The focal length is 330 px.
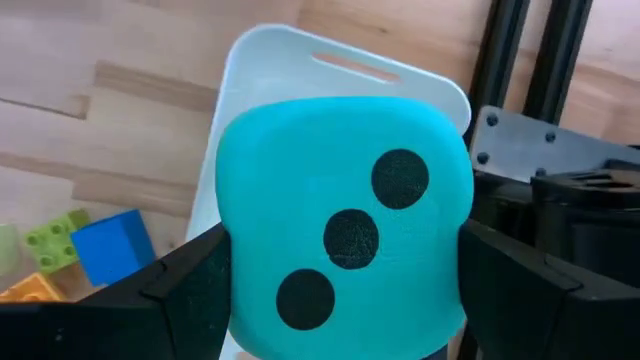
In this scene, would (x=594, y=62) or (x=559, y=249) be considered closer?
(x=559, y=249)

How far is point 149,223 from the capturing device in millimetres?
244

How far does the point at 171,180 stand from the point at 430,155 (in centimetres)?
20.8

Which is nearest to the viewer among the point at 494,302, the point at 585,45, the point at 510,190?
the point at 494,302

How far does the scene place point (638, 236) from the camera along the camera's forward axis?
120 mm

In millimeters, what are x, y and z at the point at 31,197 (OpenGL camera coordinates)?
(-204, -14, -229)

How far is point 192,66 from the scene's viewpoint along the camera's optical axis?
0.24 metres

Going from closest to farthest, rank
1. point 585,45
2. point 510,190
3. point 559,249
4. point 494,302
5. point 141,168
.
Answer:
point 494,302, point 559,249, point 510,190, point 141,168, point 585,45

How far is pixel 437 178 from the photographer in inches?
3.63

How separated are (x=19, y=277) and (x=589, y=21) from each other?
0.49 metres

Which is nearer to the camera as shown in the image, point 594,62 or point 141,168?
point 141,168

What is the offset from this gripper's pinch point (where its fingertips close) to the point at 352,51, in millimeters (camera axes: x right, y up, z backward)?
(7, 85, -61)

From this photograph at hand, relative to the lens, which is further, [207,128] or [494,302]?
[207,128]

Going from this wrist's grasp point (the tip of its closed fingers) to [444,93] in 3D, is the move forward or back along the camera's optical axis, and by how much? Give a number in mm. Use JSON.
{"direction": "forward", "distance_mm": 73}

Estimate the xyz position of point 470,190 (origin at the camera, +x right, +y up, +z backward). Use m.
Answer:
(0.044, -0.004, -0.095)

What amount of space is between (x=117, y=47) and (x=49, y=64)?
1.81 inches

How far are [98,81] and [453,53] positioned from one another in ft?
0.90

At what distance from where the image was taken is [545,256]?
7.4 centimetres

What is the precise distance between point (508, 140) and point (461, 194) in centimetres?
20.3

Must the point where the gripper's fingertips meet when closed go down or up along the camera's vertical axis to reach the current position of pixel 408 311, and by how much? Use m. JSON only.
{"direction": "down", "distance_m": 0.019}

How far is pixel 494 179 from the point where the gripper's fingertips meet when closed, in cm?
18.7

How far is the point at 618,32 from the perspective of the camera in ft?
0.92

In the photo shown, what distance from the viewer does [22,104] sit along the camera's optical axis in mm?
223

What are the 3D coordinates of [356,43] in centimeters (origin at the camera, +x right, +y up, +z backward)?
(3.0, 10.7, -25.7)

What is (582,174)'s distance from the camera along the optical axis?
16.2 centimetres

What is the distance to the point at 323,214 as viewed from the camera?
0.295 ft

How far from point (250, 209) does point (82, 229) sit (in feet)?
0.60
